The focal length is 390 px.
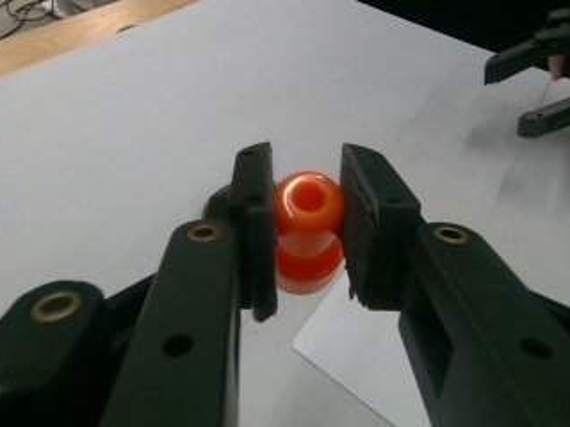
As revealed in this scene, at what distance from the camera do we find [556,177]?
327mm

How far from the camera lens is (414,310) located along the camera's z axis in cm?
8.1

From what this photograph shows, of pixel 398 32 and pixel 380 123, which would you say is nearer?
pixel 380 123

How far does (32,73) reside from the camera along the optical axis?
0.327 metres

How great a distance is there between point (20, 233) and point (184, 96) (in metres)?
0.171

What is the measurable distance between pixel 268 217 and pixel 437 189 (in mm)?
249

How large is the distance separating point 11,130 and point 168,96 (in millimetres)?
120

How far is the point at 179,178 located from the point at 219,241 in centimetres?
20.8

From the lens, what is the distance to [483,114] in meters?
0.375

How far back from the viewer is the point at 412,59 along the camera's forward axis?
1.417ft

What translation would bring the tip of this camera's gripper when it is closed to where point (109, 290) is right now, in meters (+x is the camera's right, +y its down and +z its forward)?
(-0.099, 0.047, 0.102)

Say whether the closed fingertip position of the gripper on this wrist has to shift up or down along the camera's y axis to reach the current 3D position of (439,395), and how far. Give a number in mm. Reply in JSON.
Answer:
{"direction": "down", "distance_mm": 37}

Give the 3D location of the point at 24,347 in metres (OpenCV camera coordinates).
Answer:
(-0.035, 0.018, 0.051)

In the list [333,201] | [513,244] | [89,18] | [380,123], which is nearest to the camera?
[333,201]

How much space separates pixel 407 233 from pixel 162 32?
40.0 cm

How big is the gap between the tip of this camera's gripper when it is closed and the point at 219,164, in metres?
0.187

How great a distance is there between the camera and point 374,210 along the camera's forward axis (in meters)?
0.083

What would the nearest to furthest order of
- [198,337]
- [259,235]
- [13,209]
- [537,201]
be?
[198,337] < [259,235] < [13,209] < [537,201]

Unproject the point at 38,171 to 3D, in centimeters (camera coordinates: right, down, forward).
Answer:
(-16.8, -2.8, 25.9)

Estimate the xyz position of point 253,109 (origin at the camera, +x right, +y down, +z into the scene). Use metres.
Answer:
(-0.027, -0.090, 0.334)

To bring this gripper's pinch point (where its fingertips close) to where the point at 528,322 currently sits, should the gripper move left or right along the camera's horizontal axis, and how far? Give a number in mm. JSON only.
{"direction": "right", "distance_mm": 32}

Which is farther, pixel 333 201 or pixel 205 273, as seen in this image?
pixel 333 201

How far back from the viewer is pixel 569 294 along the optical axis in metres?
0.249

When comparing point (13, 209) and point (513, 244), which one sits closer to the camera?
point (13, 209)

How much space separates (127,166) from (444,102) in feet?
0.981

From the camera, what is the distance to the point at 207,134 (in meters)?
0.305

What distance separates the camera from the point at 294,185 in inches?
4.11
